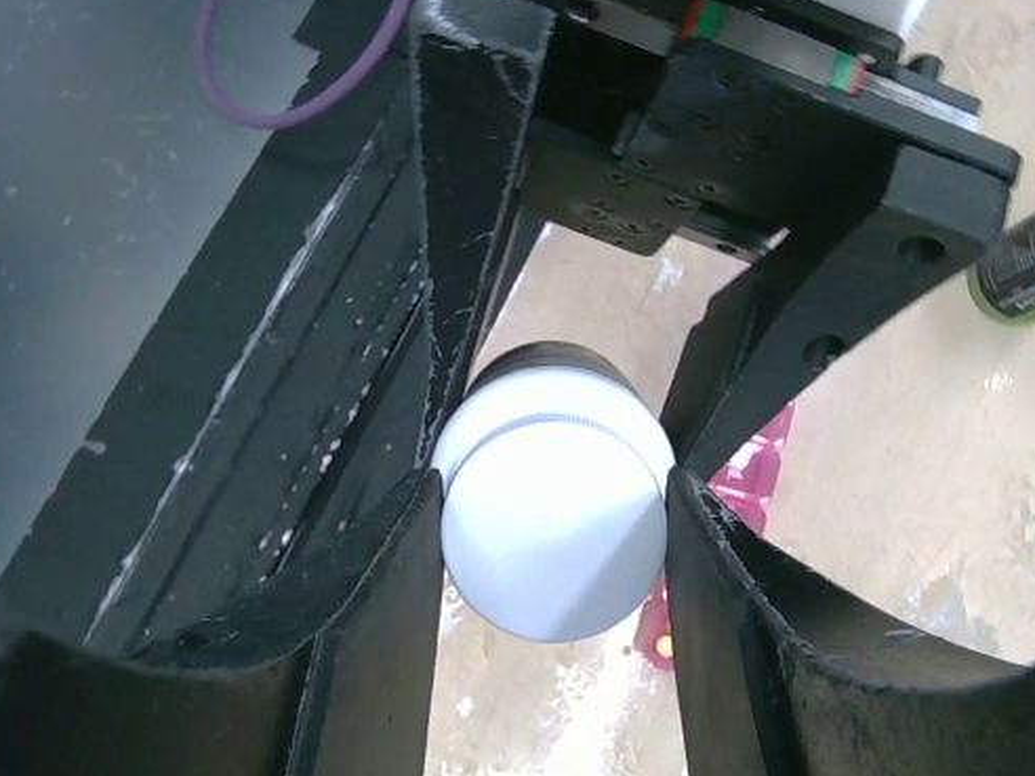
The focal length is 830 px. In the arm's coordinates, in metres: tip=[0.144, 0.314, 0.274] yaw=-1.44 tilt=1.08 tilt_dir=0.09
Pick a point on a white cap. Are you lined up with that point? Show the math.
White cap: pixel (554, 459)
Spot straight below the gripper: (555, 488)
Gap right in the image: about -0.002 m
Gap up in the image: about 0.003 m
Image right, in the arm's axes = (cos(yaw), sin(yaw)) = (cos(-1.44), sin(-1.44)) = (0.130, -0.991)
Image up, in the arm's axes = (-sin(yaw), cos(yaw)) = (0.991, 0.130)
Move = gap right * image right + gap up * image up = -0.002 * (0.130, -0.991) + 0.003 * (0.991, 0.130) = (0.003, 0.002) m
Goal = tip + move = (0.144, 0.314) + (0.003, 0.002) = (0.147, 0.316) m
Distance to move = sqrt(0.003^2 + 0.002^2) = 0.004 m
Lined up (within 0.02 m)? 0.004 < 0.02, so yes
